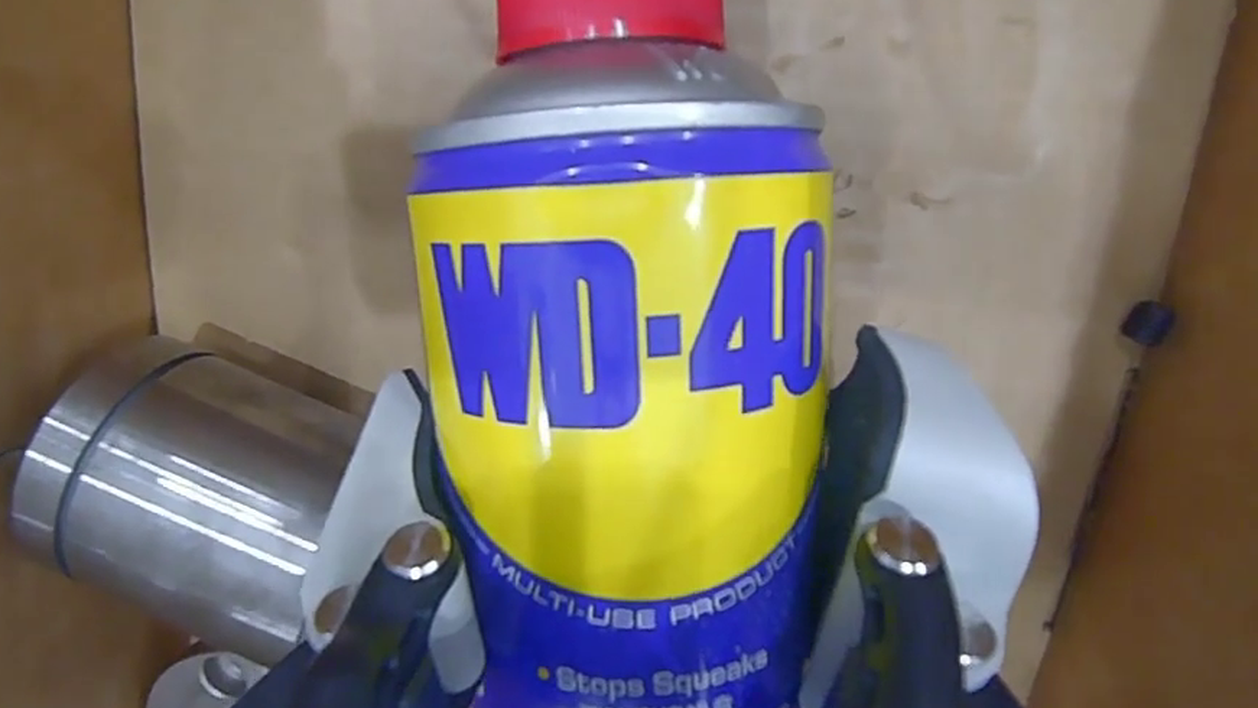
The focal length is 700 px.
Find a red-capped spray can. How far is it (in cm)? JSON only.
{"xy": [621, 276], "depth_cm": 7.9}
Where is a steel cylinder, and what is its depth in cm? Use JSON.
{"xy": [171, 490], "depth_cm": 12.4}
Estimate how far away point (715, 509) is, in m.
0.088
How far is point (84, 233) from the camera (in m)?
0.138
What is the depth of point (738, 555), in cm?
9.0
